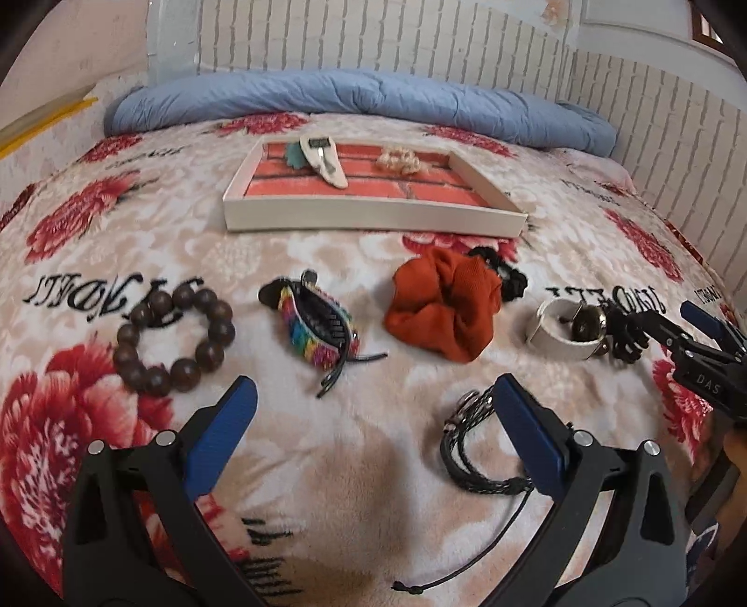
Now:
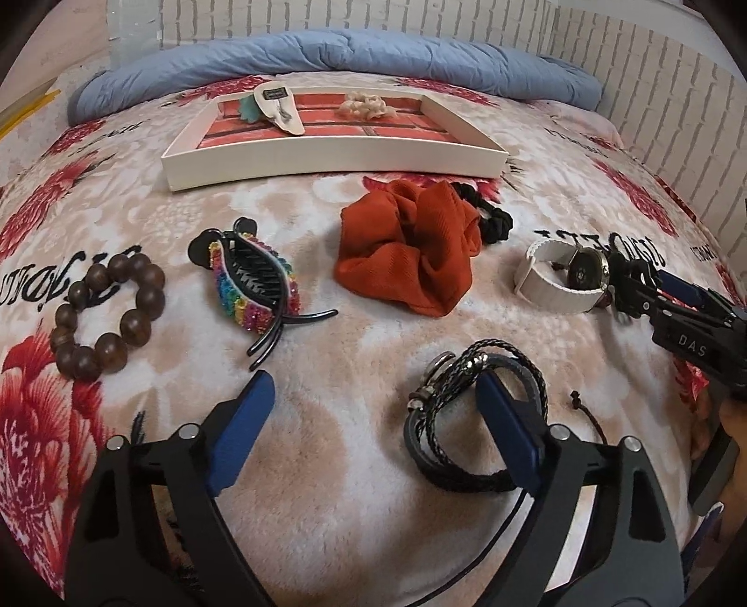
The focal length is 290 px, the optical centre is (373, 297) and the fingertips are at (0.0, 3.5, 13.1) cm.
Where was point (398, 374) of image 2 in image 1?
[434, 405]
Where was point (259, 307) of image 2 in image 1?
[328, 349]
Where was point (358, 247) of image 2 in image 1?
[407, 306]
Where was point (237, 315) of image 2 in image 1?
[307, 353]
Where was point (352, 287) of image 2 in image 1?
[400, 336]
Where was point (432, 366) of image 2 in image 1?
[462, 400]
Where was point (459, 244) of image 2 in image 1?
[485, 307]
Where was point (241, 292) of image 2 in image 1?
[313, 334]
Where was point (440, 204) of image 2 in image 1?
[473, 276]
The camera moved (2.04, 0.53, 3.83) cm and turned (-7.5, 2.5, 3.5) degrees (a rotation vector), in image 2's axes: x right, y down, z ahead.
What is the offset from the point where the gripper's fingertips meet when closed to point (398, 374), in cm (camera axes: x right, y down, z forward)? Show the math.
In image 1: (434, 405)
Lens distortion: too large to triangulate
Estimated depth ≈ 12.5 cm
Right of the camera = (x − centre x) × depth ÷ focal length = (398 − 373) × 12.5 ÷ 290 = 1.1 cm
Down from the camera = (y − centre y) × depth ÷ focal length = (374 − 297) × 12.5 ÷ 290 = 3.3 cm
Offset = (right, down, depth) − fingertips = (1.1, 3.3, 12.5) − (0.0, 3.5, 13.1) = (1.1, -0.2, -0.6) cm
Would closing now pinch that exact spot? yes
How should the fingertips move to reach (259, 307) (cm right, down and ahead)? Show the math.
In image 1: (328, 349)
Lens distortion: too large to triangulate
Estimated depth ≈ 12.4 cm
Right of the camera ≈ -5.2 cm
Down from the camera ≈ 0.5 cm
Offset = (right, down, depth) − fingertips = (-5.2, 0.5, 12.4) − (0.0, 3.5, 13.1) = (-5.2, -3.0, -0.7) cm
Would closing now pinch that exact spot? no
